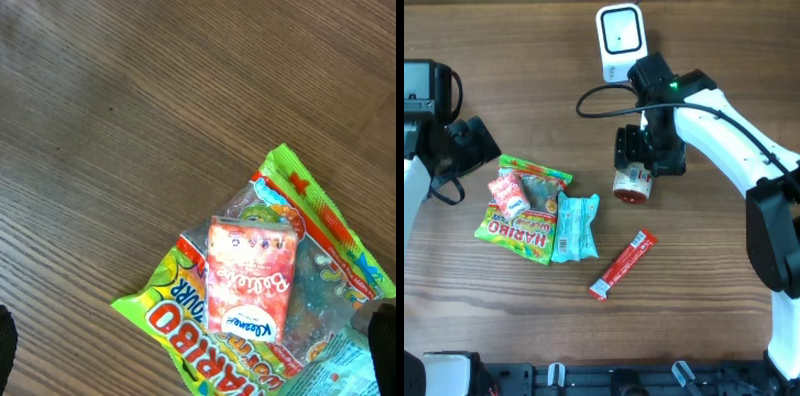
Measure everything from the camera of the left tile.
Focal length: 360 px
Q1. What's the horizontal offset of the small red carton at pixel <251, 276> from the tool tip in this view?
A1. Right by 35 millimeters

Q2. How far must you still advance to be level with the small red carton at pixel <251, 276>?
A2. Around 101 millimeters

